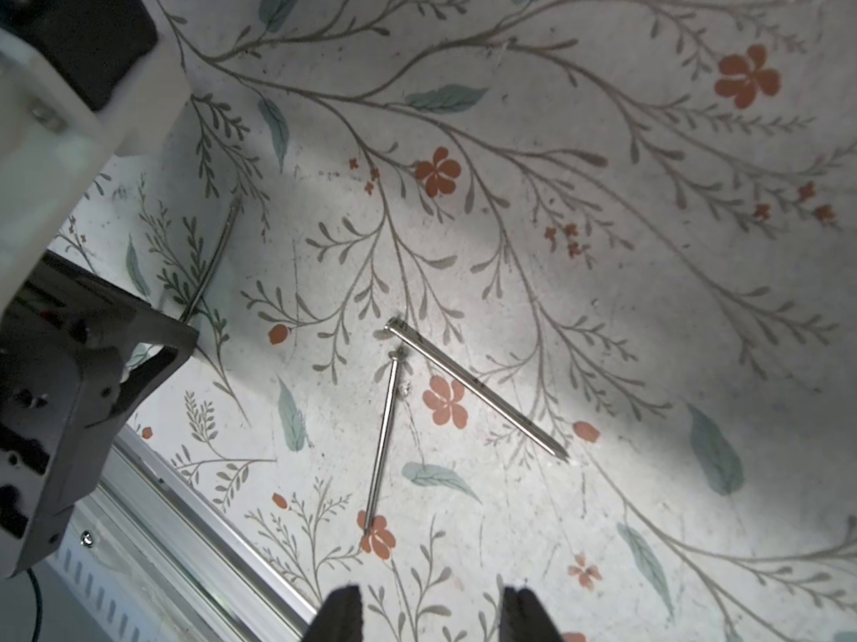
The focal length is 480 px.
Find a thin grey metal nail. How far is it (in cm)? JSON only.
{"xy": [396, 325], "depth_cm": 17.4}
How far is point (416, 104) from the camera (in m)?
0.163
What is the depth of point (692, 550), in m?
0.145
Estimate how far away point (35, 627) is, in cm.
31.9
